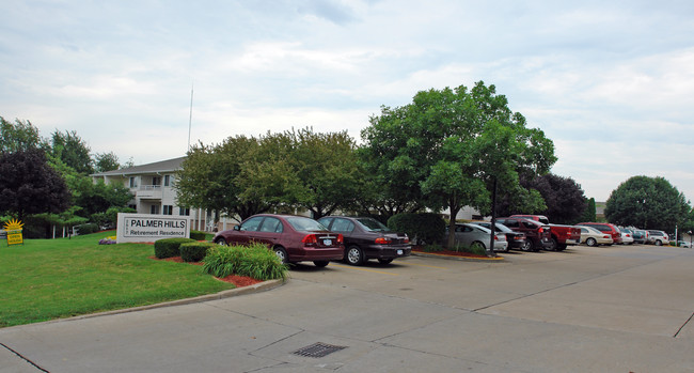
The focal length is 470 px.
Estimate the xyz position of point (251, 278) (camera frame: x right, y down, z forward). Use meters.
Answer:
(-2.13, 2.05, 10.55)

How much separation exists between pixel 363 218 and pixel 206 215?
28.2 metres

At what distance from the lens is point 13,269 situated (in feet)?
37.8

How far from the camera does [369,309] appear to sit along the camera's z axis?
8.35 m

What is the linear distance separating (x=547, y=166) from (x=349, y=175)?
29.5ft

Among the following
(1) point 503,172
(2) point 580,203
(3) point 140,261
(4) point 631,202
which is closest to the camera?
(3) point 140,261

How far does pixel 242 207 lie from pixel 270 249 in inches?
658

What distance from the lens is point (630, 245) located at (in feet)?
127

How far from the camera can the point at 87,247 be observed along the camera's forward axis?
54.7 feet

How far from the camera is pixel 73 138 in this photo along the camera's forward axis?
72.1m

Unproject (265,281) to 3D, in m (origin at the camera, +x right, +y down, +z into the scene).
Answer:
(-1.77, 2.06, 10.27)

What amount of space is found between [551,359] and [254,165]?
2215 centimetres

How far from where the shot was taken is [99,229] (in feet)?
131

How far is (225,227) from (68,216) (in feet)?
42.1

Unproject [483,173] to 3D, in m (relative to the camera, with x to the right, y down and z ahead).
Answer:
(5.39, -0.51, 18.75)

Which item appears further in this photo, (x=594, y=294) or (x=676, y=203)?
(x=676, y=203)

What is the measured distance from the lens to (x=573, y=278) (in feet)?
45.0

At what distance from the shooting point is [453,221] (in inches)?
792

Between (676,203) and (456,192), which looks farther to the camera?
(676,203)

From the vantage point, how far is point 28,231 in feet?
109

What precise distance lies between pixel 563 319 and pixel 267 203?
21904 millimetres

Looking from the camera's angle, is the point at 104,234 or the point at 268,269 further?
the point at 104,234

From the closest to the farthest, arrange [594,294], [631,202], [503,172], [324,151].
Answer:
[594,294] → [503,172] → [324,151] → [631,202]
